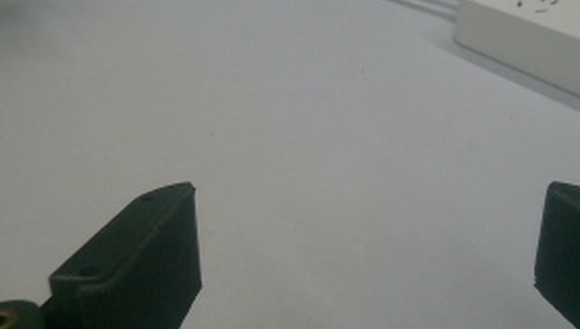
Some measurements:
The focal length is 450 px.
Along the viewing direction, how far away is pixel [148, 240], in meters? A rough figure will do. 0.07 m.
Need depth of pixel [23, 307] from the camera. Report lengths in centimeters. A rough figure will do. 6 cm.
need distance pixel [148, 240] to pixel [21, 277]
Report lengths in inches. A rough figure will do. 6 in.
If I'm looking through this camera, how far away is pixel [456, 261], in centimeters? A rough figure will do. 17 cm.
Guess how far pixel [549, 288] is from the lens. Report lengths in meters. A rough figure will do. 0.09 m.
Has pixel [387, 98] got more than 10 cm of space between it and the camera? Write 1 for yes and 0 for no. 1
